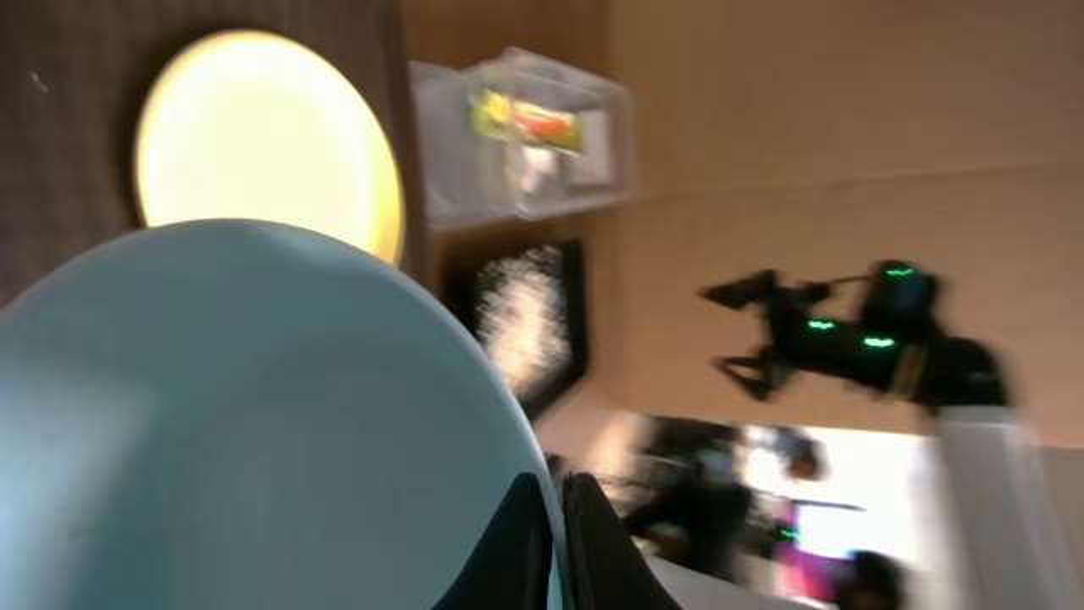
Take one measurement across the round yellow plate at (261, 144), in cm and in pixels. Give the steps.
Physical size ≈ 16.6 cm
Edge pixels: (141, 119), (392, 158)
Size in the image = √((392 − 141)² + (158 − 119)²) = 254 px
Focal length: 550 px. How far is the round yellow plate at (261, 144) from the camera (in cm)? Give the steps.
Depth = focal length × physical size ÷ size in the image = 550 × 16.6 ÷ 254 = 35.9 cm
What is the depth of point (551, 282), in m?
0.72
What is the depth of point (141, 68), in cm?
27.6
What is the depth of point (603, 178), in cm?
68.2
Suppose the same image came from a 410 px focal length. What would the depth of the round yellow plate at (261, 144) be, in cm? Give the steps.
Depth = focal length × physical size ÷ size in the image = 410 × 16.6 ÷ 254 = 26.8 cm
